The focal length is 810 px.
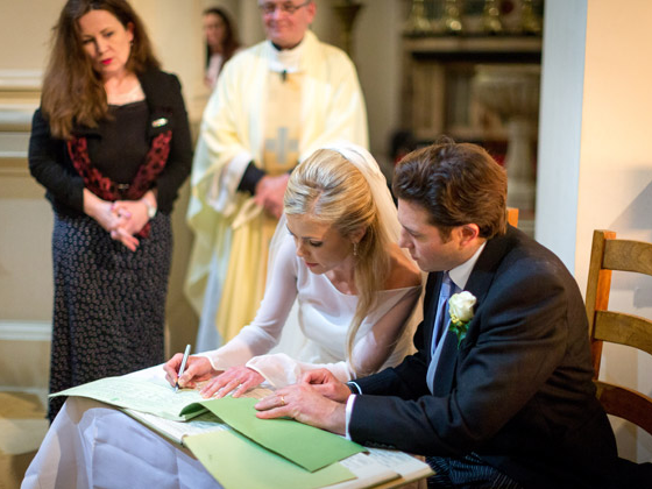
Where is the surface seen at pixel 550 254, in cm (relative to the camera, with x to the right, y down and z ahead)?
(48, 2, 174)

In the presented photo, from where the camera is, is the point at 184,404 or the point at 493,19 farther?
the point at 493,19

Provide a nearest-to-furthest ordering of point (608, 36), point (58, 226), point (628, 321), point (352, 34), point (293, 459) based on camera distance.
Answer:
1. point (293, 459)
2. point (628, 321)
3. point (608, 36)
4. point (58, 226)
5. point (352, 34)

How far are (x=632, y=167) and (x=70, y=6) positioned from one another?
2.09m

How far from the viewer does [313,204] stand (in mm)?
2033

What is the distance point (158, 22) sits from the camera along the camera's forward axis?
4.13 m

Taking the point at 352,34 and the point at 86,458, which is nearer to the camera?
the point at 86,458

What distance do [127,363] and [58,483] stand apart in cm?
144

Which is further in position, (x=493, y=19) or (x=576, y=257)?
(x=493, y=19)

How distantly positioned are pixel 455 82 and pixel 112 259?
6.99 meters

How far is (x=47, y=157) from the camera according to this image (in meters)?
3.13

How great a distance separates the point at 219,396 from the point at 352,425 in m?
0.38

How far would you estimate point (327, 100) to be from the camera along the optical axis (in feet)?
12.8

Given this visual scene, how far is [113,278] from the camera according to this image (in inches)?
125

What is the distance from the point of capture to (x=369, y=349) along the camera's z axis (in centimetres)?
218

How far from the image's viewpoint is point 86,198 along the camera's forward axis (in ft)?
10.2

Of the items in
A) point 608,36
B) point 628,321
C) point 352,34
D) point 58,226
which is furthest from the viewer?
point 352,34

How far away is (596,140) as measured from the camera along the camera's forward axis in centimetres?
255

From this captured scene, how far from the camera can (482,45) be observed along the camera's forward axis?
9.19 m

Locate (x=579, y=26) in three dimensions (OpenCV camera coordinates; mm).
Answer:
(800, -690, 2559)

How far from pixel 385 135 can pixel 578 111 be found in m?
6.71

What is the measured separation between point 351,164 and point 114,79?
59.2 inches

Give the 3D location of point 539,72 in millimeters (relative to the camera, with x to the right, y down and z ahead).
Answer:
(2225, -1789, 8436)
